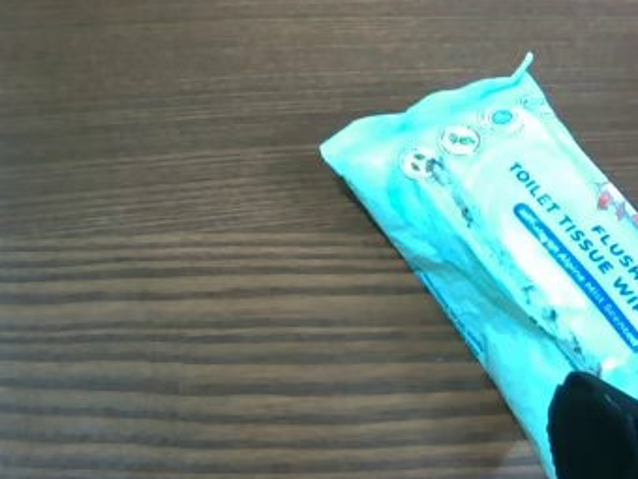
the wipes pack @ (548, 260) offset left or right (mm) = right: 90
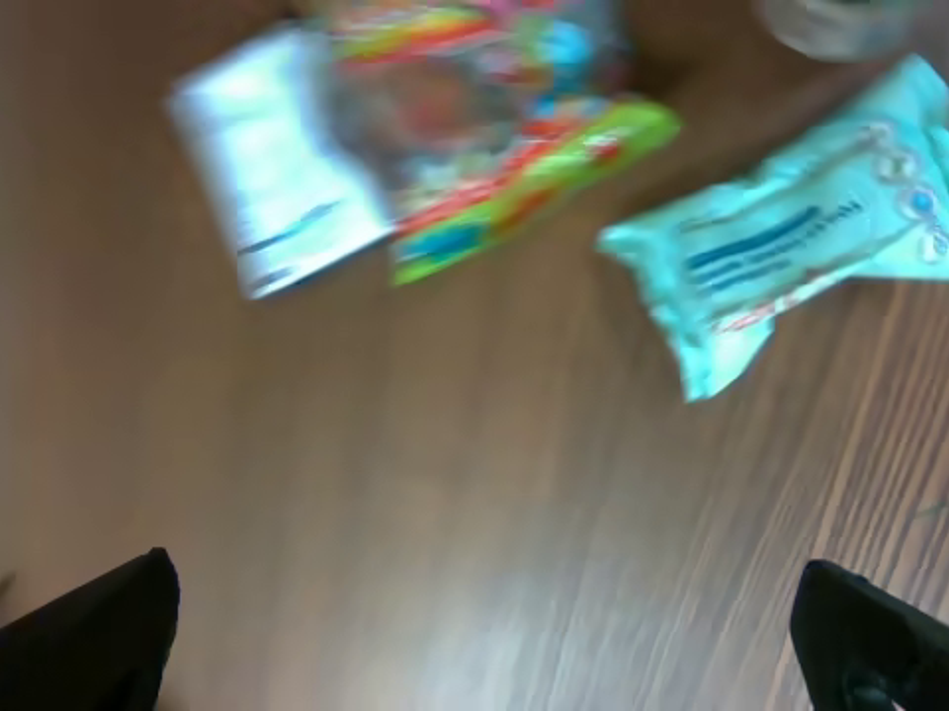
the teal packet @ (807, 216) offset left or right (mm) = right: 122
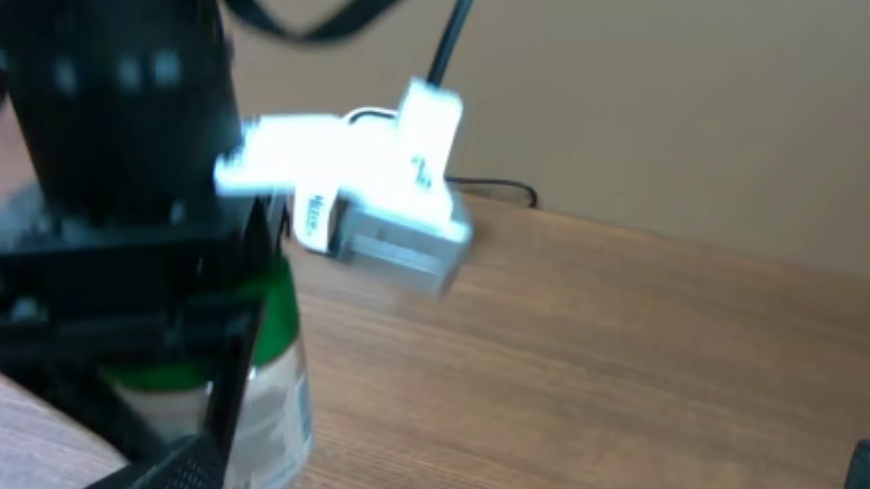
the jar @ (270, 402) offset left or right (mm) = left: 88
